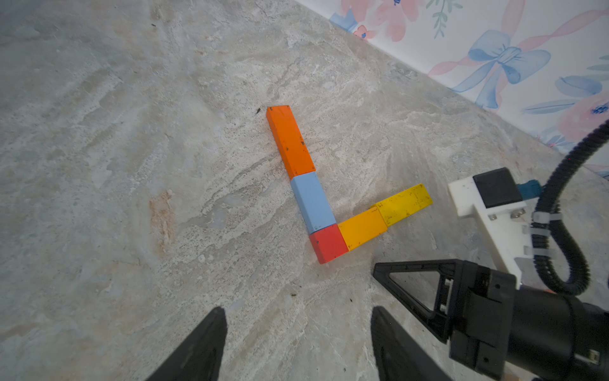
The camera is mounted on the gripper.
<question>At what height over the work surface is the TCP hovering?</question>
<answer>The drop is 11.2 centimetres.</answer>
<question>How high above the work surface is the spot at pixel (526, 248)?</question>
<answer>It's 10.9 centimetres up.</answer>
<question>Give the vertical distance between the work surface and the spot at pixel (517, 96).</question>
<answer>It's 3.1 centimetres up.</answer>
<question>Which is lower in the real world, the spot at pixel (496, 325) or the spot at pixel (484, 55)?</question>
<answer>It's the spot at pixel (484, 55).</answer>
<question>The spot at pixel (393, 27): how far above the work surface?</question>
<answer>It's 2.3 centimetres up.</answer>
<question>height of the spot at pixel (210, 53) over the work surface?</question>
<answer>Its height is 0.0 centimetres.</answer>
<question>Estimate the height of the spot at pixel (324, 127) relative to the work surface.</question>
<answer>It's 0.0 centimetres up.</answer>
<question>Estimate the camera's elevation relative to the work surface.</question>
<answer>The camera is at 21.4 centimetres.</answer>
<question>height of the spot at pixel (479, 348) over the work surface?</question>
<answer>Its height is 9.1 centimetres.</answer>
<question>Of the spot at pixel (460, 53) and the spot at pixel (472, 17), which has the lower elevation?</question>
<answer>It's the spot at pixel (460, 53).</answer>
